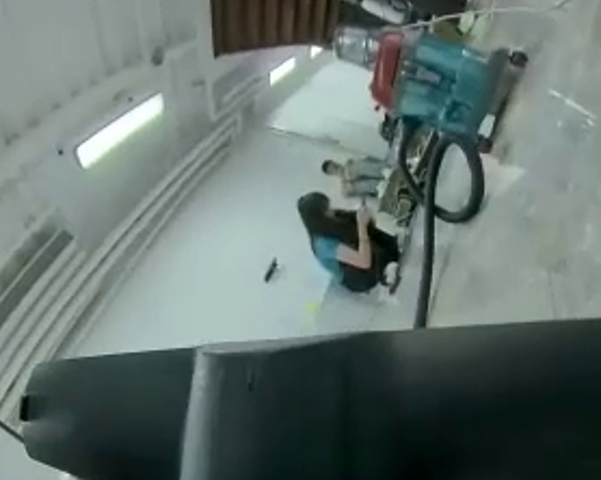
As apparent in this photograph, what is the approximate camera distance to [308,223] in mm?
2188

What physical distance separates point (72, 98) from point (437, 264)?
3.185 metres

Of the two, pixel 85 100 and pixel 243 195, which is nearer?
pixel 85 100

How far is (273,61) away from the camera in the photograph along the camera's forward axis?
5.855 metres

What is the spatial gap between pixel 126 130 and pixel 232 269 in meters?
1.753

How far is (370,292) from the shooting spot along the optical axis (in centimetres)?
255.3

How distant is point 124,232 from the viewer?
3.241 metres

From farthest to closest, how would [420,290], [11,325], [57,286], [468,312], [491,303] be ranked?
[57,286]
[11,325]
[420,290]
[468,312]
[491,303]

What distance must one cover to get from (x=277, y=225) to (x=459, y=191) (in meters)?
3.019

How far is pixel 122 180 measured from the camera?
3512mm

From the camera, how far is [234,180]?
15.212 ft

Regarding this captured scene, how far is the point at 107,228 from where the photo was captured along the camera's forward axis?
341.9 centimetres

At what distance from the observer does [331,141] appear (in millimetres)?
5551

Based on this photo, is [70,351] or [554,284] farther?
[70,351]

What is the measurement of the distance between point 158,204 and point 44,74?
1812 millimetres

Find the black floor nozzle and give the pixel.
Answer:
(439,403)

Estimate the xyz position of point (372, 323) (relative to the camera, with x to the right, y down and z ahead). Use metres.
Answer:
(0.562, 0.616, 2.434)

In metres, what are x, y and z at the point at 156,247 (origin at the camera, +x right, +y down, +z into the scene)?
(-1.680, 0.030, 3.718)
